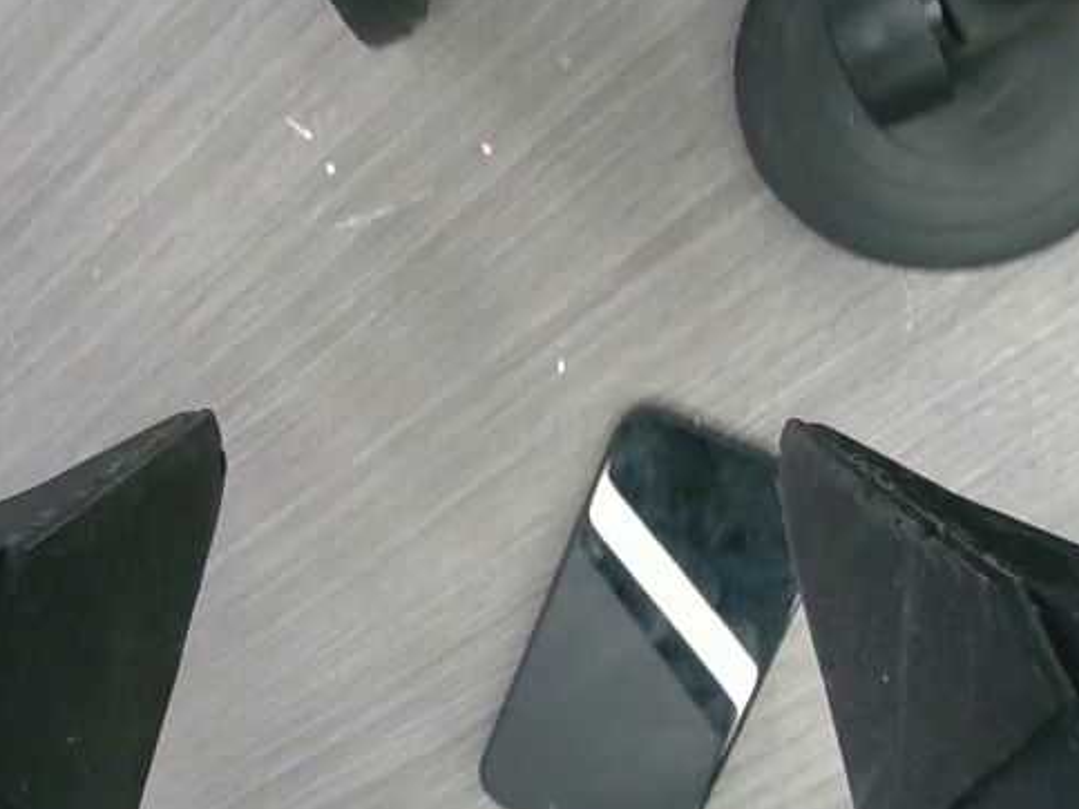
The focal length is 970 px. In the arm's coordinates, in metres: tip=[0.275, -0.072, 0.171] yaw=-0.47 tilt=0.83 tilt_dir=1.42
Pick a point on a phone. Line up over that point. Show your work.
Phone: pixel (669, 608)
Going straight down, the gripper lands at: (664, 325)
Offset right in the picture ≈ 0.005 m
Offset up in the picture ≈ -0.089 m
Picture right, in the arm's axes = (cos(yaw), sin(yaw)) = (cos(-0.47), sin(-0.47)) = (0.892, -0.453)
Picture up, in the arm's axes = (-sin(yaw), cos(yaw)) = (0.453, 0.892)
Move = offset right × picture right + offset up × picture up = 0.005 × (0.892, -0.453) + (-0.089) × (0.453, 0.892) = (-0.036, -0.082) m
Target = tip + move = (0.275, -0.072) + (-0.036, -0.082) = (0.239, -0.154) m
Length of the move = √((-0.036)² + (-0.082)²) = 0.090 m
Lined up to begin with (within 0.02 m)? 0.090 ≥ 0.02, so no
